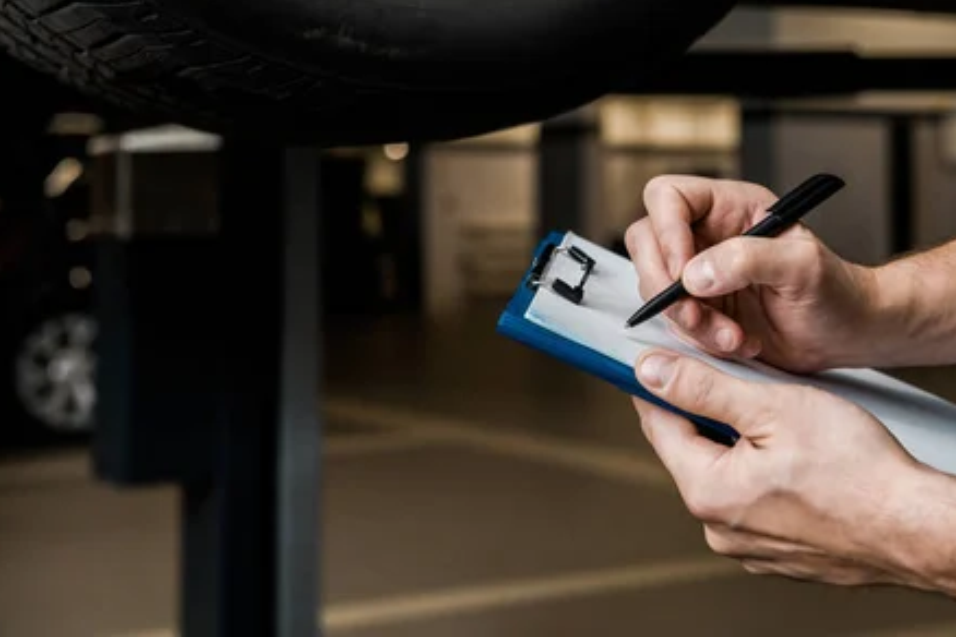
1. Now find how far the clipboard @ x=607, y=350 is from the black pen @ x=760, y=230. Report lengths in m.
0.13 m
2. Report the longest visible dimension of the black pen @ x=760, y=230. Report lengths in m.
0.13 m
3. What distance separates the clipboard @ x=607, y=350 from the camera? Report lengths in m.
1.23 m
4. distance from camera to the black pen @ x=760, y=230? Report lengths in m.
1.32 m
